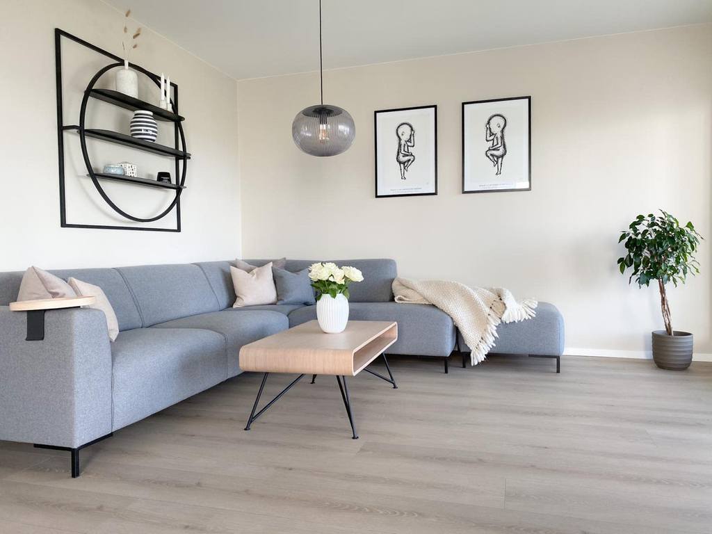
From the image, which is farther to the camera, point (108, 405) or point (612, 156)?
point (612, 156)

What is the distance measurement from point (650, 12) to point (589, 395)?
2731 mm

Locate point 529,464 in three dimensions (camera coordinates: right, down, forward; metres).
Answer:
(0.70, 0.80, 2.03)

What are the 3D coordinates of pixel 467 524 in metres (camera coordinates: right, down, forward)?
(0.35, 0.82, 1.59)

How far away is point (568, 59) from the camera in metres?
4.08

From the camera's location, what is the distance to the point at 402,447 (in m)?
2.22

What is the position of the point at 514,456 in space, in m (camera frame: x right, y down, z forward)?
(0.66, 0.79, 2.10)

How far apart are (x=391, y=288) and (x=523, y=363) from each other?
1181mm

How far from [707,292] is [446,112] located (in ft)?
8.20

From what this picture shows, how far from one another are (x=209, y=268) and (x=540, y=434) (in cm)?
271

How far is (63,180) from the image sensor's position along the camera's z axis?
9.71 ft

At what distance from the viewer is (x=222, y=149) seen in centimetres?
468

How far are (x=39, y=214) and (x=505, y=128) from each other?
3452 mm

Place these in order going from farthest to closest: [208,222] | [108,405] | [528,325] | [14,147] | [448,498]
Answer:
[208,222]
[528,325]
[14,147]
[108,405]
[448,498]

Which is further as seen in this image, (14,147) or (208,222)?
(208,222)

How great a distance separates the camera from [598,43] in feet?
13.1

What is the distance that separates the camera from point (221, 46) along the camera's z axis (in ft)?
13.4

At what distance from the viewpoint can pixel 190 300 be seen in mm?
3529

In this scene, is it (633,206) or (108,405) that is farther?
(633,206)

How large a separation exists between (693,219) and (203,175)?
399cm

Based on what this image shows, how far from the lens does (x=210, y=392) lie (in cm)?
315

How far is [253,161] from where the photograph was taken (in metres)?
4.93

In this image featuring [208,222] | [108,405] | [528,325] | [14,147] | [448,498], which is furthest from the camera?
[208,222]
